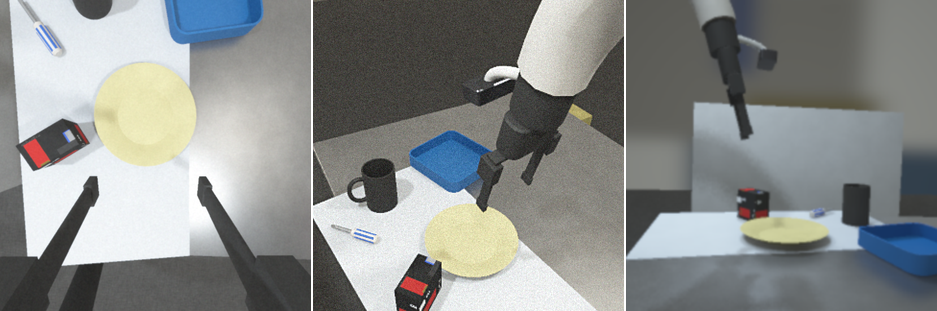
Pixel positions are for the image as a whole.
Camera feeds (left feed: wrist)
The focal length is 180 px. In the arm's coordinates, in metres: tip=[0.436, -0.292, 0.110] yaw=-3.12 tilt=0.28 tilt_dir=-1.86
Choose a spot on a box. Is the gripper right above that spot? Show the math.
Box: at (52, 144)
Going straight down, the gripper lands at: (139, 161)
Error right in the image: about -0.132 m
Error up in the image: about 0.034 m
Image right, in the arm's axes = (cos(yaw), sin(yaw)) = (cos(-3.12), sin(-3.12)) = (-1.000, -0.022)
Image up, in the arm's axes = (-sin(yaw), cos(yaw)) = (0.022, -1.000)
Move = error right * image right + error up * image up = -0.132 * (-1.000, -0.022) + 0.034 * (0.022, -1.000) = (0.133, -0.031) m
New position = tip + move = (0.436, -0.292) + (0.133, -0.031) = (0.569, -0.323) m
Distance to move = sqrt(0.133^2 + (-0.031)^2) = 0.137 m
Lined up (within 0.02 m)? 0.137 >= 0.02, so no
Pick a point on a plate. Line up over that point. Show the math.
Plate: at (145, 114)
Going straight down, the gripper lands at: (139, 161)
Error right in the image: about 0.013 m
Error up in the image: about 0.091 m
Image right, in the arm's axes = (cos(yaw), sin(yaw)) = (cos(-3.12), sin(-3.12)) = (-1.000, -0.022)
Image up, in the arm's axes = (-sin(yaw), cos(yaw)) = (0.022, -1.000)
Move = error right * image right + error up * image up = 0.013 * (-1.000, -0.022) + 0.091 * (0.022, -1.000) = (-0.011, -0.091) m
New position = tip + move = (0.436, -0.292) + (-0.011, -0.091) = (0.425, -0.383) m
Distance to move = sqrt((-0.011)^2 + (-0.091)^2) = 0.092 m
Lined up before moving (within 0.02 m)? 0.092 >= 0.02, so no
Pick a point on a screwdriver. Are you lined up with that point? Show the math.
Screwdriver: at (43, 32)
Going straight down, the gripper lands at: (139, 161)
Error right in the image: about -0.163 m
Error up in the image: about 0.226 m
Image right, in the arm's axes = (cos(yaw), sin(yaw)) = (cos(-3.12), sin(-3.12)) = (-1.000, -0.022)
Image up, in the arm's axes = (-sin(yaw), cos(yaw)) = (0.022, -1.000)
Move = error right * image right + error up * image up = -0.163 * (-1.000, -0.022) + 0.226 * (0.022, -1.000) = (0.168, -0.222) m
New position = tip + move = (0.436, -0.292) + (0.168, -0.222) = (0.604, -0.514) m
Distance to move = sqrt(0.168^2 + (-0.222)^2) = 0.278 m
Lined up (within 0.02 m)? 0.278 >= 0.02, so no
